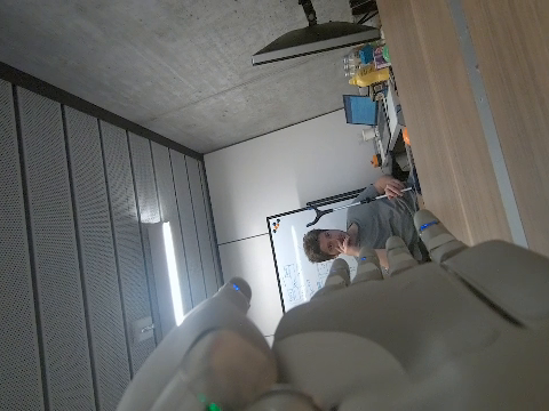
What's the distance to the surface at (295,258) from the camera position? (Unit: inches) about 80.2 inches
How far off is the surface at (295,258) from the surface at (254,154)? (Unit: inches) about 39.7 inches
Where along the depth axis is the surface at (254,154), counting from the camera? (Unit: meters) about 2.465 meters
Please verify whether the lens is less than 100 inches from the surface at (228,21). yes
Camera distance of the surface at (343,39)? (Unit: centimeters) about 71.9 centimeters
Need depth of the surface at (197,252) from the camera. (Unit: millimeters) about 2251 millimeters
